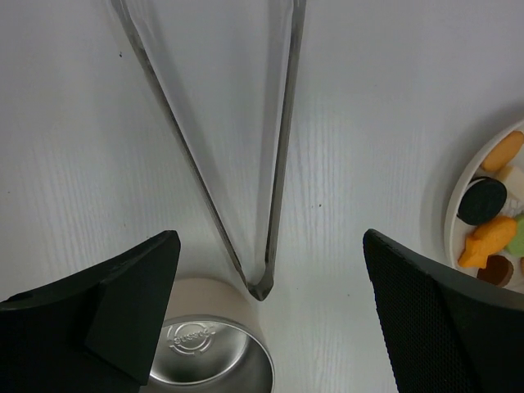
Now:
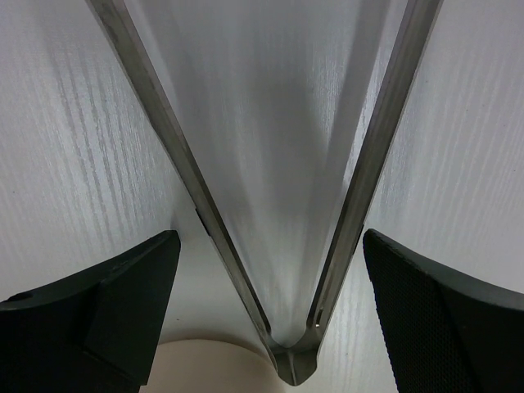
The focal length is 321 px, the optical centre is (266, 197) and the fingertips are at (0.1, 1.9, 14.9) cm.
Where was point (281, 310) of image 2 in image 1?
[246, 252]
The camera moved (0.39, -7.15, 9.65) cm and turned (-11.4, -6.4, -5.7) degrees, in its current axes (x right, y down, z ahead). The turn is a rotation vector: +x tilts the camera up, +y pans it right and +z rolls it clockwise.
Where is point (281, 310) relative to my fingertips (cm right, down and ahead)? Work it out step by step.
Same point in image 1: (246, 252)
Lens distortion: small
Corrected for the turn = (246, 252) rotated by (11.4, 6.4, 5.7) degrees = (280, 187)
Shift in y = 187 - 310 = -123 px
Pixels from centre = 187 - 197 = -10 px
Depth = (focal length * move down - pixels from centre * move ahead) / shift = (321 * (-7.15) - (-10) * 9.65) / (-123) = (-2295.15 - (-96.5)) / (-123) = -2198.65 / (-123) = 17.9 cm
Right of the camera = (x - centre x) * depth / focal length = (281 - 266) * 17.9 / 321 = 0.8 cm
Down from the camera = (y - centre y) * depth / focal length = (310 - 197) * 17.9 / 321 = 6.3 cm
From the fingertips = (right, down, depth) - fingertips = (0.8, 6.3, 17.9) - (0.1, 1.9, 14.9) = (0.7, 4.4, 3.0) cm
Between the fingers? no
